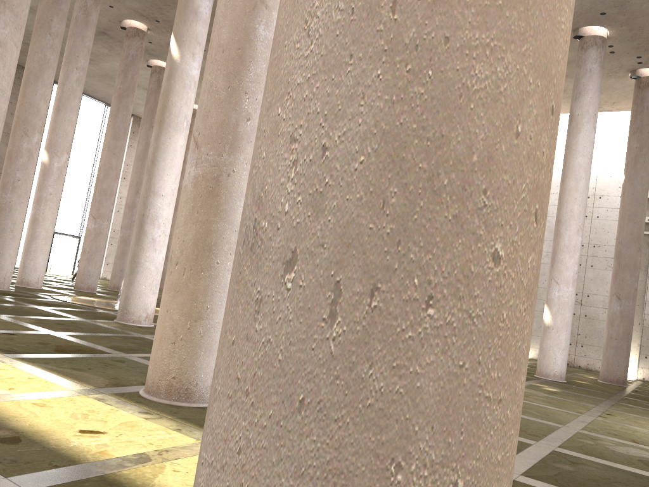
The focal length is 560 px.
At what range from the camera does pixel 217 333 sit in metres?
6.03

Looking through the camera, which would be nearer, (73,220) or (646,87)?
(646,87)

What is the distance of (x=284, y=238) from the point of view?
4.04 feet

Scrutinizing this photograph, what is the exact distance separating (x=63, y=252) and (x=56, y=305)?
33.1 meters

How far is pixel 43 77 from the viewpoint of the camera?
16229 millimetres

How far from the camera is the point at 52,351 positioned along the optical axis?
302 inches

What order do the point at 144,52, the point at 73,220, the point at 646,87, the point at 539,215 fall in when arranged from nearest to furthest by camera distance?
the point at 539,215 < the point at 646,87 < the point at 144,52 < the point at 73,220

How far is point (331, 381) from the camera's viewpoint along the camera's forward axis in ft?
3.71

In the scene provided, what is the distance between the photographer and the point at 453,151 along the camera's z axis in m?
1.16

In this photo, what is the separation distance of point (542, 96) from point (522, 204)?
0.26 metres

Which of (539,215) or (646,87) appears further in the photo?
(646,87)

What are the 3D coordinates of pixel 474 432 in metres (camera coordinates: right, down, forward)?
(0.31, 0.39, 1.17)

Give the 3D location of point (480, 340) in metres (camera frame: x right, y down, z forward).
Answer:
(0.32, 0.20, 1.17)

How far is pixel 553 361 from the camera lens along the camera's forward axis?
52.5 feet

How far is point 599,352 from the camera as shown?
23.0m

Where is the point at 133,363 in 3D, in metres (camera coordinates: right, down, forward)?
(-2.65, 1.66, 7.79)

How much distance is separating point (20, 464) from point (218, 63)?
4341 mm

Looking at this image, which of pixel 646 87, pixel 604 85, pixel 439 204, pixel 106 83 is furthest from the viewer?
pixel 106 83

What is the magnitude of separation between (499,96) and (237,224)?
5.12 meters

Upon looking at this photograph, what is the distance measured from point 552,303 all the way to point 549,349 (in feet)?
4.36

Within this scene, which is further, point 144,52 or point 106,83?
point 106,83

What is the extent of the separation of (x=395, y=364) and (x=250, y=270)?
406 millimetres

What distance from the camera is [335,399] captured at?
1.12 meters
